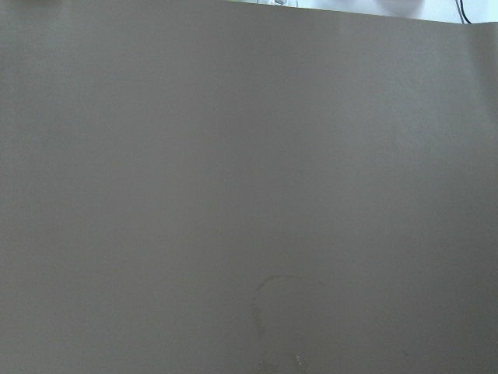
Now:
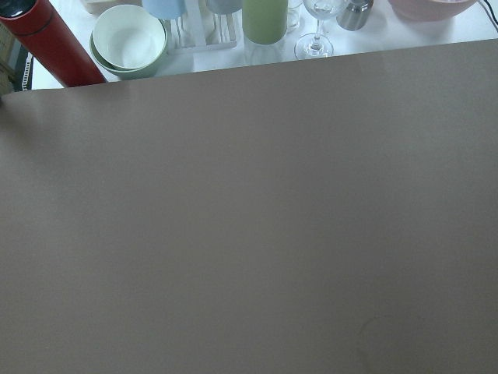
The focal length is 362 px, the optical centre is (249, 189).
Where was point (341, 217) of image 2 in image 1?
[263, 171]
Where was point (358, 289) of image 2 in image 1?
[265, 245]
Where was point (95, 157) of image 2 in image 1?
[9, 62]
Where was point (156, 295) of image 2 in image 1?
[49, 219]
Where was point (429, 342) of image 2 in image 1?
[325, 307]
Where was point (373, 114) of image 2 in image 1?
[318, 74]
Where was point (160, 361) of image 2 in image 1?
[40, 288]
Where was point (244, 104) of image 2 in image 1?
[185, 37]
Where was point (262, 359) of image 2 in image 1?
[151, 300]
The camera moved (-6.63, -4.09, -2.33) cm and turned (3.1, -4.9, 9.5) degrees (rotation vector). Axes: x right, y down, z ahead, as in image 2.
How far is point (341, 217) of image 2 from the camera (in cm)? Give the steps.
In image 1: (263, 171)
Lens distortion: small
Without the rotation = (263, 171) rotated by (-3.1, 4.9, -9.5) degrees = (292, 186)
Parallax in x = 292 − 341 = -49 px
Pixels from centre = 292 − 249 = 43 px
Depth = (focal length × move right − pixels from centre × move ahead) / parallax = (362 × (-6.63) − 43 × (-2.33)) / (-49) = (-2400.06 − (-100.19)) / (-49) = -2299.87 / (-49) = 46.9 cm
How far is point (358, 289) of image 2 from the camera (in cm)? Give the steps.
In image 1: (265, 245)
Lens distortion: small
Without the rotation = (265, 245) rotated by (-3.1, 4.9, -9.5) degrees = (307, 260)
Parallax in x = 307 − 358 = -51 px
Pixels from centre = 307 − 249 = 58 px
Depth = (focal length × move right − pixels from centre × move ahead) / parallax = (362 × (-6.63) − 58 × (-2.33)) / (-51) = (-2400.06 − (-135.14)) / (-51) = -2264.92 / (-51) = 44.4 cm
